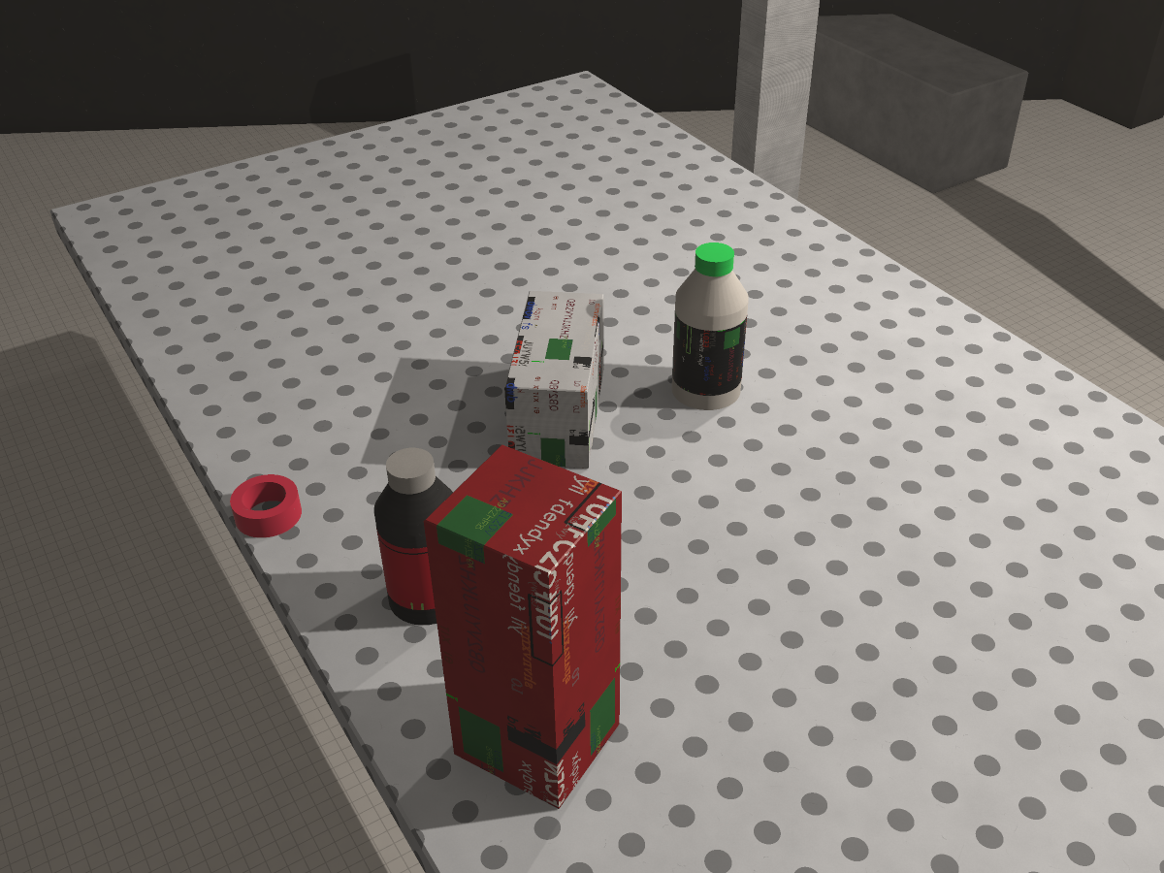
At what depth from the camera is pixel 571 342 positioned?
37.06 inches

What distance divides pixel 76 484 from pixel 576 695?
166.6 centimetres

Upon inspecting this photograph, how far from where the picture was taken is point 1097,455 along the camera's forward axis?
0.945 metres

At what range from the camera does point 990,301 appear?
98.32 inches

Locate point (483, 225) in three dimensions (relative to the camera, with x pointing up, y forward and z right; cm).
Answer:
(21.7, 124.1, -10.1)

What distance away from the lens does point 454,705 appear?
701mm

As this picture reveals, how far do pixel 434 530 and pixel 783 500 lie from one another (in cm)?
37.4

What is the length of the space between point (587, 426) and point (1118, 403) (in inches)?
17.60

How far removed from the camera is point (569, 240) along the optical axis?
3.988 feet

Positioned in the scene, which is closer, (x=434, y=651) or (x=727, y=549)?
(x=434, y=651)

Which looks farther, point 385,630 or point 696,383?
point 696,383

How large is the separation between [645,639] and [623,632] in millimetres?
16

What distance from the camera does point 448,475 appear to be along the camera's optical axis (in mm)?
936

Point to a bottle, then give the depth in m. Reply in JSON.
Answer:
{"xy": [709, 332], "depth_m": 0.947}

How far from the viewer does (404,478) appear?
75.0 cm

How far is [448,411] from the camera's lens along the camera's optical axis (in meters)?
0.999

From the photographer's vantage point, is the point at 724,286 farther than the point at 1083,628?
Yes

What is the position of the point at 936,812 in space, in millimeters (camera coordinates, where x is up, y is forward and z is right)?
(-218, 699, 205)
